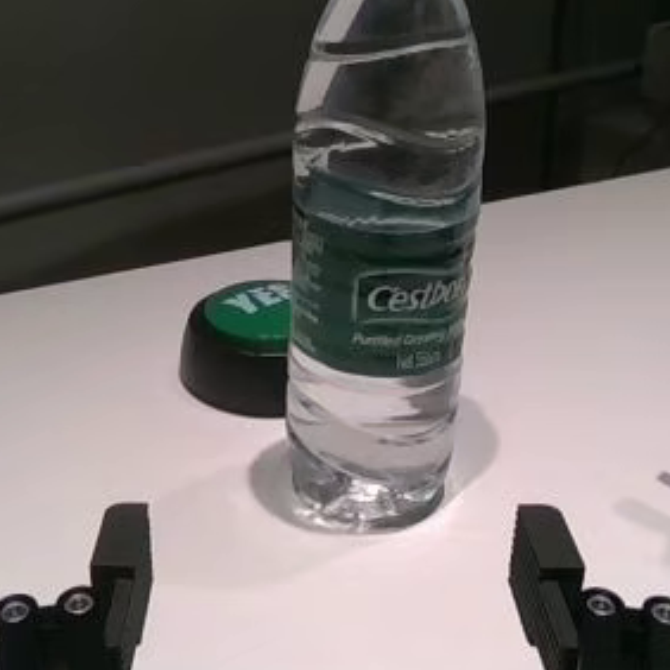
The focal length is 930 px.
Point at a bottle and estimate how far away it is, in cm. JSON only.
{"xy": [386, 210], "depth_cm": 29.7}
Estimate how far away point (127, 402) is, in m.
0.428
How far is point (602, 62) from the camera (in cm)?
129.2
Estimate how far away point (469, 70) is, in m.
0.288
